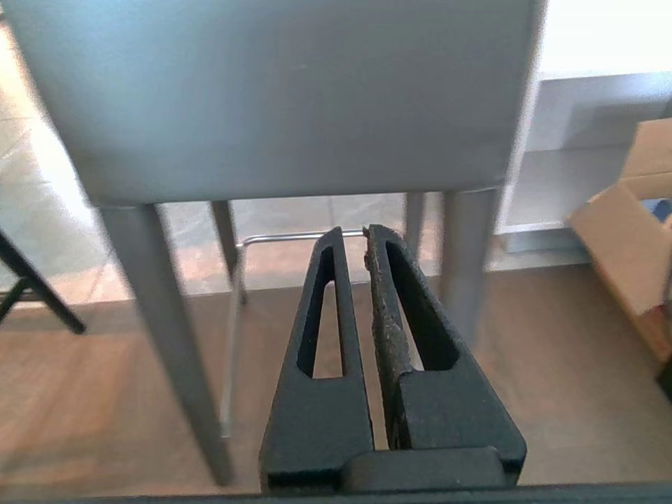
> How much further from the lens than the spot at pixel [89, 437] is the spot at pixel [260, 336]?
15.5 centimeters
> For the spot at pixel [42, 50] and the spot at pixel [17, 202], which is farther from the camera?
The spot at pixel [17, 202]
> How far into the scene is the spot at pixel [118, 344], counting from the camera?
92.9 centimeters
